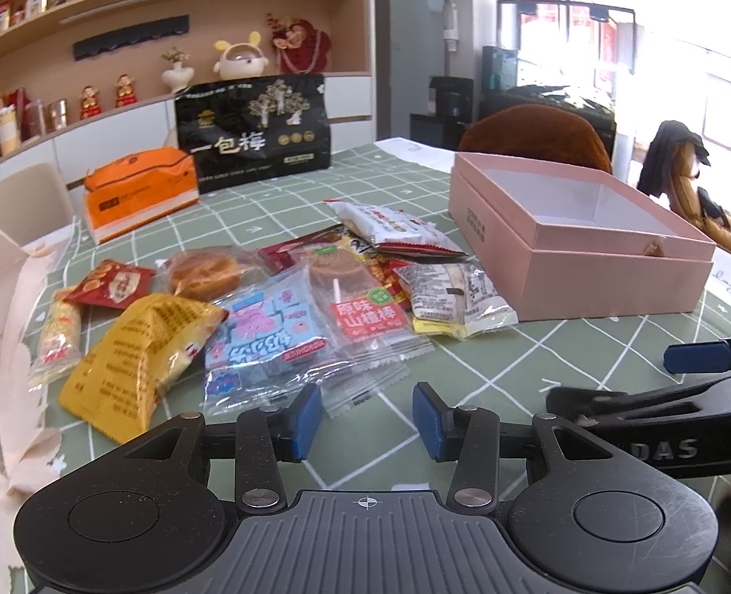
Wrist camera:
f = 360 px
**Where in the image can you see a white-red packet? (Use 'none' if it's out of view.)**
(395, 225)

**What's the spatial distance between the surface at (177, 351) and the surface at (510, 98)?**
92.0 inches

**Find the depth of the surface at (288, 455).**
3.6 inches

